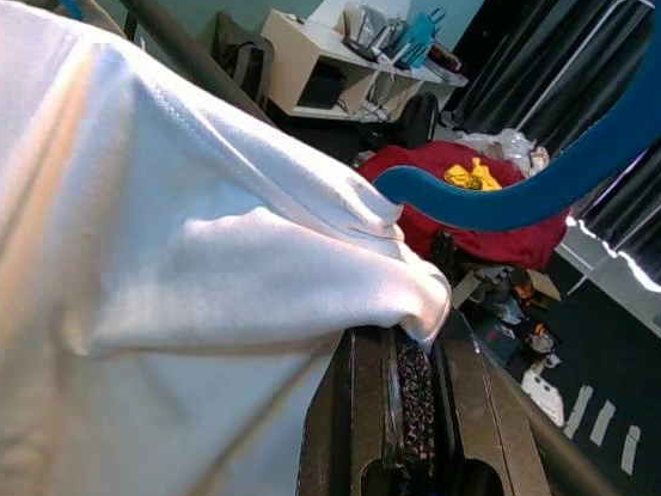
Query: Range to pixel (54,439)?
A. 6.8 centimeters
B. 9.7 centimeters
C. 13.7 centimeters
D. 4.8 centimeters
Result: C.
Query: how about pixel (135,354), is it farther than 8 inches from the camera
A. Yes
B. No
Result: B.
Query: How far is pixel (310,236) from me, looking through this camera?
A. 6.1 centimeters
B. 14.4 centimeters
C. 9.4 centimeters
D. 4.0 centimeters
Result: C.
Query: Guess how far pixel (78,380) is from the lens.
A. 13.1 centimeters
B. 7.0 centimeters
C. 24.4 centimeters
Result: A.
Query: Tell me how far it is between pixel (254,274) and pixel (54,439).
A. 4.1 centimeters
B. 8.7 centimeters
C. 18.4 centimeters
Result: B.
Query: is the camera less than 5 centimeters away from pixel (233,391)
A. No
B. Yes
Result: A.
